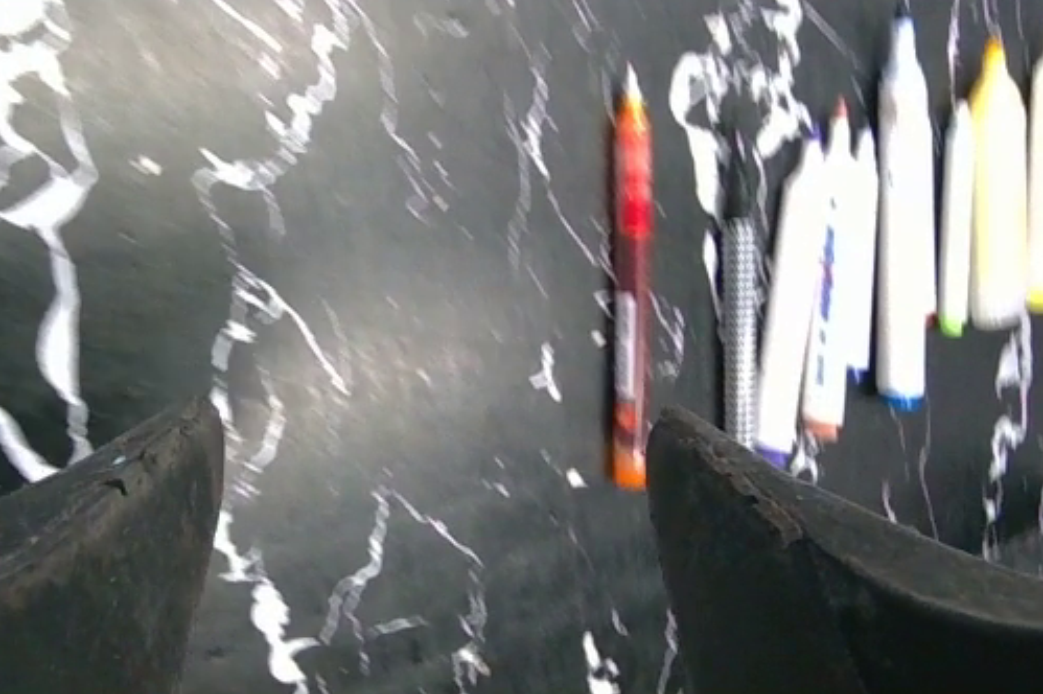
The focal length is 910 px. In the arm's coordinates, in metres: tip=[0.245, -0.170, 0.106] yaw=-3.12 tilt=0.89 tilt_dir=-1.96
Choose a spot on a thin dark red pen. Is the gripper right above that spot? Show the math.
Thin dark red pen: pixel (630, 116)
Spot straight below the gripper: (277, 354)
Gap right in the image: about 0.101 m
Gap up in the image: about 0.065 m
Image right, in the arm's axes = (cos(yaw), sin(yaw)) = (cos(-3.12), sin(-3.12)) = (-1.000, -0.022)
Image up, in the arm's axes = (-sin(yaw), cos(yaw)) = (0.022, -1.000)
Move = gap right * image right + gap up * image up = 0.101 * (-1.000, -0.022) + 0.065 * (0.022, -1.000) = (-0.100, -0.067) m
Target = tip + move = (0.245, -0.170) + (-0.100, -0.067) = (0.145, -0.237) m
Length of the move = sqrt((-0.100)^2 + (-0.067)^2) = 0.120 m
Lined up (within 0.02 m)? 0.120 >= 0.02, so no
